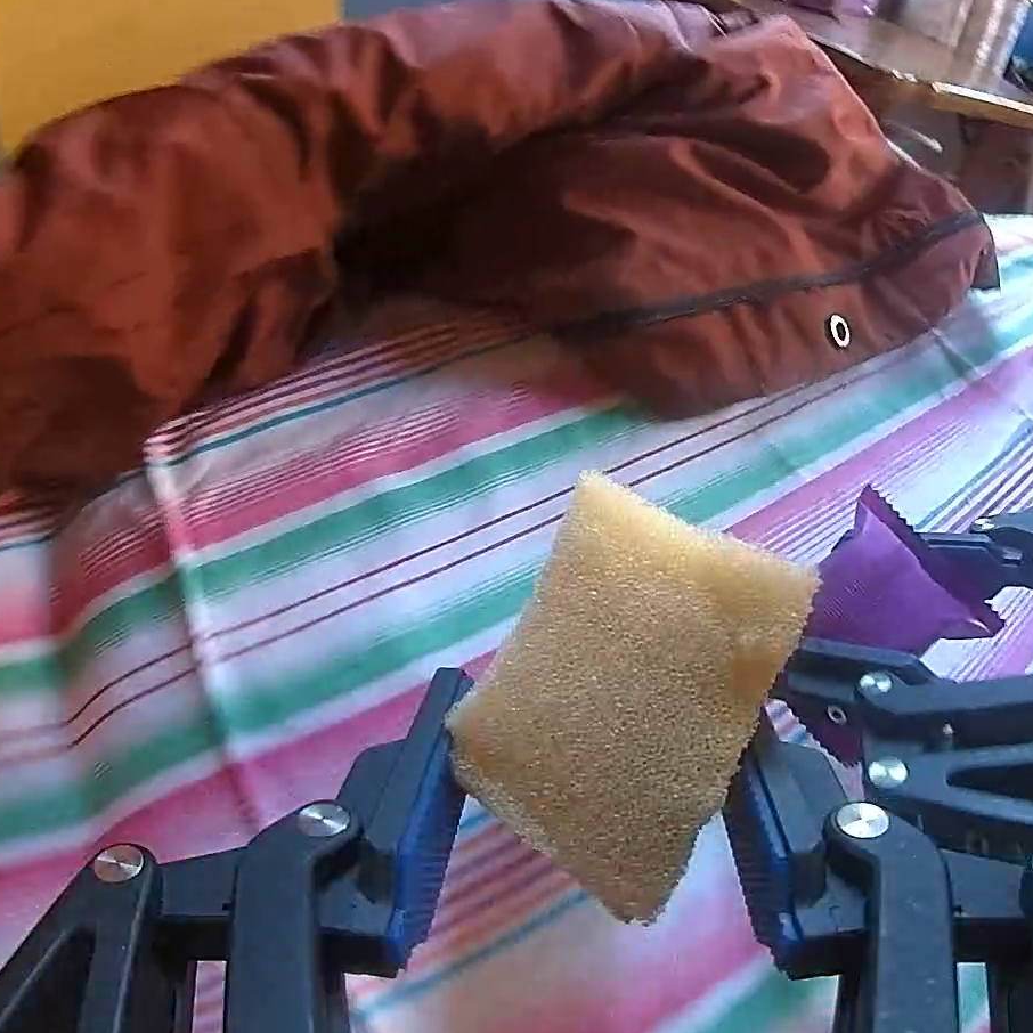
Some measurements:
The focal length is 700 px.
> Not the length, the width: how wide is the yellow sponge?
0.038 m.
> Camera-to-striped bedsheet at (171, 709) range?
0.160 m.
